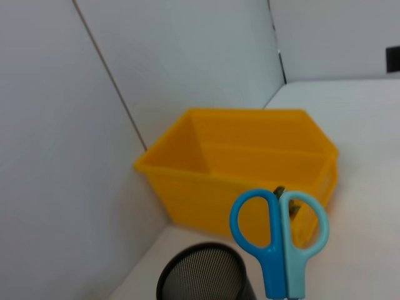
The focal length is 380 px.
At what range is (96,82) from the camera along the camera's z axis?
0.446 metres

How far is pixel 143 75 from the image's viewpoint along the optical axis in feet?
1.647

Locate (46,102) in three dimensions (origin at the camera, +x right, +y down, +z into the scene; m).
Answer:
(-0.156, -0.051, 0.400)

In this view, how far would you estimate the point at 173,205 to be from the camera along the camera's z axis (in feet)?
1.717

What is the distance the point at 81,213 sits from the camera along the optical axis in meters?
0.446

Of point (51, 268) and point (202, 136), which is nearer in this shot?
point (51, 268)

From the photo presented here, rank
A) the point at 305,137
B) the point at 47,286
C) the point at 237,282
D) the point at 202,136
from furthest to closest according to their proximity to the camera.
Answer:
the point at 202,136 > the point at 305,137 > the point at 47,286 > the point at 237,282

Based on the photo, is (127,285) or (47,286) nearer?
(47,286)

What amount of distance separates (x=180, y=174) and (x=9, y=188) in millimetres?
181

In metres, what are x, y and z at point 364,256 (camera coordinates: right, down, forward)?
(0.183, 0.115, 0.417)

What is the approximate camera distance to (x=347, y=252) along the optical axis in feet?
1.403

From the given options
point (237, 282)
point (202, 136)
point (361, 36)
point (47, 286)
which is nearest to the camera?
point (237, 282)

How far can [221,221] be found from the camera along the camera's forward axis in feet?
1.566

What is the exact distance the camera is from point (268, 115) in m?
0.492

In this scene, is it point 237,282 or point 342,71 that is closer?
point 237,282

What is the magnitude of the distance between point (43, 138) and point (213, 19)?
340mm

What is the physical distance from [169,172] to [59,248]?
0.150 m

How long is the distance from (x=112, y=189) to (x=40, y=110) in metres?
0.135

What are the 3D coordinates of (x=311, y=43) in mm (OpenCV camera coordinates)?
(221, -206, 735)

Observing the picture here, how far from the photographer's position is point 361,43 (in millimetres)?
683

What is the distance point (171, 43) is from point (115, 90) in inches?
4.84

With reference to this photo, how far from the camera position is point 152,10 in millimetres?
503

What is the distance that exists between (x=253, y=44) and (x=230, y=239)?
38.3 centimetres
